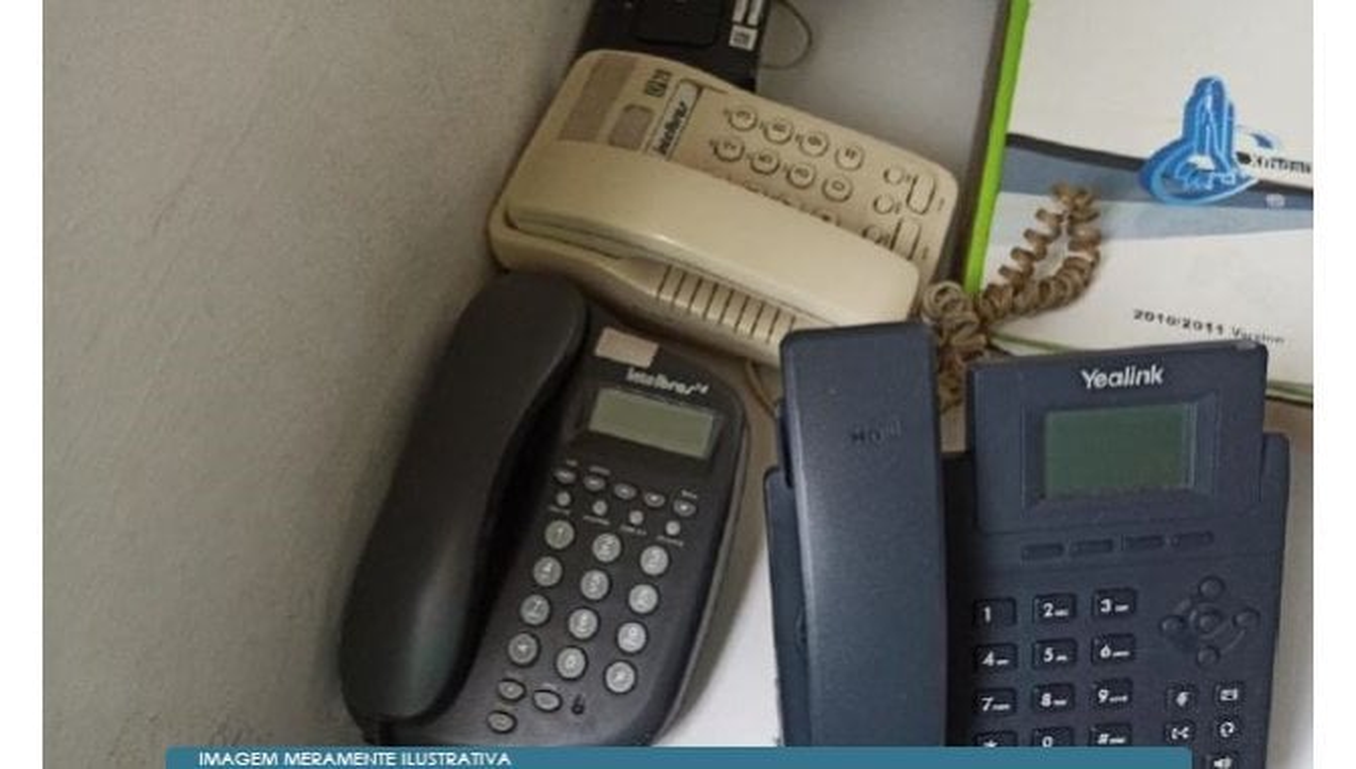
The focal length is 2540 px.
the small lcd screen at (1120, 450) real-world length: 5.9cm.
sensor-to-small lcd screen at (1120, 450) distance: 99.6cm.
